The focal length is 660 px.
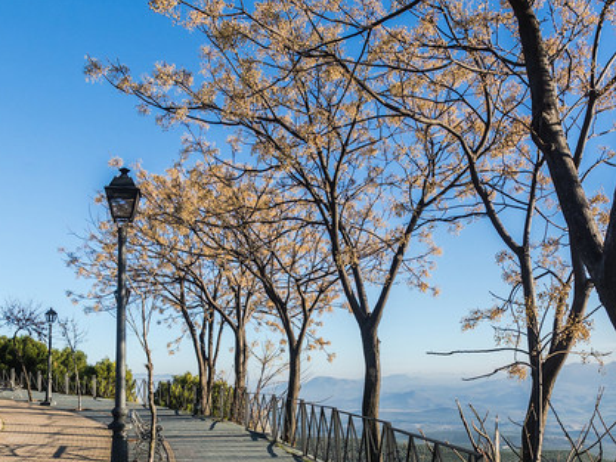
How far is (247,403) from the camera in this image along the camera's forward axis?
20982 mm

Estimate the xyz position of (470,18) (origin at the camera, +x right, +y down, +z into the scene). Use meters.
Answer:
(2.25, -2.92, 9.41)

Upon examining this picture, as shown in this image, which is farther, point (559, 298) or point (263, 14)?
point (263, 14)

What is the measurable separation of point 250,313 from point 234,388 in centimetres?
306

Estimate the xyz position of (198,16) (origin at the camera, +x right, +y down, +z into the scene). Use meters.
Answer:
(-1.86, -3.63, 11.64)

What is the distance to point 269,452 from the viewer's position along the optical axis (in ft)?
48.1

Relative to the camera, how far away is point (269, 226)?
18.2 meters

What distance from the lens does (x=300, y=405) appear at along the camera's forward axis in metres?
14.4

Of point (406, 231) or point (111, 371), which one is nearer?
point (406, 231)

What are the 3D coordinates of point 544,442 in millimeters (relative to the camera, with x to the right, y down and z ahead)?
(2892, 2584, 7948)

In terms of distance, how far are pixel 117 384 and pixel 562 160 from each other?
663cm

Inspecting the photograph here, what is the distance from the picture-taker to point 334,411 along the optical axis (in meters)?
11.3

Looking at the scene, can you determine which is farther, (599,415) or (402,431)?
(402,431)

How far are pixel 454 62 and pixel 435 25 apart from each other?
177cm

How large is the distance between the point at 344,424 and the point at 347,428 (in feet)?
1.44

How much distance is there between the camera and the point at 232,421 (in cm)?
2362

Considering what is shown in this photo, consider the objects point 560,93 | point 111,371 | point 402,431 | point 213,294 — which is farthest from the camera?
point 111,371

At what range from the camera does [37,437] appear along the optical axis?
1663cm

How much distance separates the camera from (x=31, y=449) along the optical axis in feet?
47.7

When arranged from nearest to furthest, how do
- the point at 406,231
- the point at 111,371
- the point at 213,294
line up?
the point at 406,231 → the point at 213,294 → the point at 111,371

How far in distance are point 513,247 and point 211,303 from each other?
1661 centimetres

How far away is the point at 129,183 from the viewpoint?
31.2 ft

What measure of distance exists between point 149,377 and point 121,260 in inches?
157
